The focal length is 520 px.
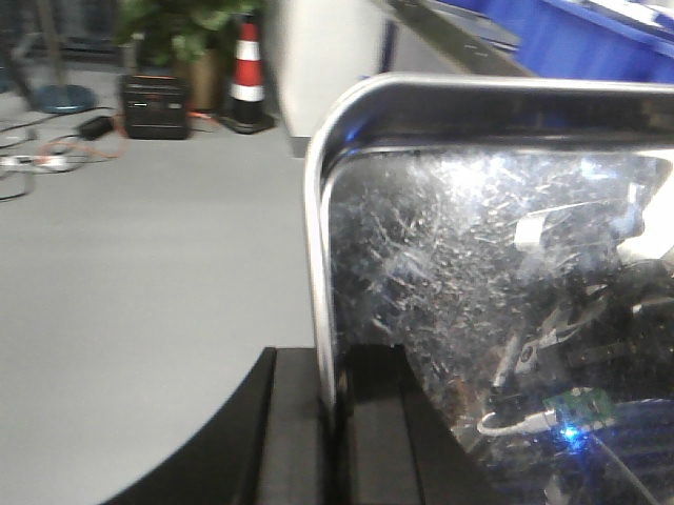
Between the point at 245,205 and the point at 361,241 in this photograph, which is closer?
the point at 361,241

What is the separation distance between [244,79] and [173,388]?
164.1 centimetres

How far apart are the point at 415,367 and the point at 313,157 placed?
0.259 ft

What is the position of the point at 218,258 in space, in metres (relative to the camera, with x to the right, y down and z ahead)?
(-0.355, 0.097, 1.738)

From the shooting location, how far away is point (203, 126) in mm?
2511

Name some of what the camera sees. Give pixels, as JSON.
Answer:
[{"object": "scratched mirror-shiny rectangular steel tray", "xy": [474, 242]}]

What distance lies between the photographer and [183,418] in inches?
49.68

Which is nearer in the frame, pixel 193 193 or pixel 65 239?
pixel 65 239

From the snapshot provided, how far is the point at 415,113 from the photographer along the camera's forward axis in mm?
181

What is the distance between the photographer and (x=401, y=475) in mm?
79

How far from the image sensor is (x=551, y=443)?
0.186 meters

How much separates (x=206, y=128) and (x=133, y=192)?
2.051 feet

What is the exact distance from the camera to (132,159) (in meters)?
2.204

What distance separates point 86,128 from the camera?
228.6 cm

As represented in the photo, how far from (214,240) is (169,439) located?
0.745 metres

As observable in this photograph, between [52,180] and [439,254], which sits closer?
[439,254]

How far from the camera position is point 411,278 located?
179 millimetres

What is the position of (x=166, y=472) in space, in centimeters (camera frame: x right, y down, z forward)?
(-2.3, 3.5, 7.6)
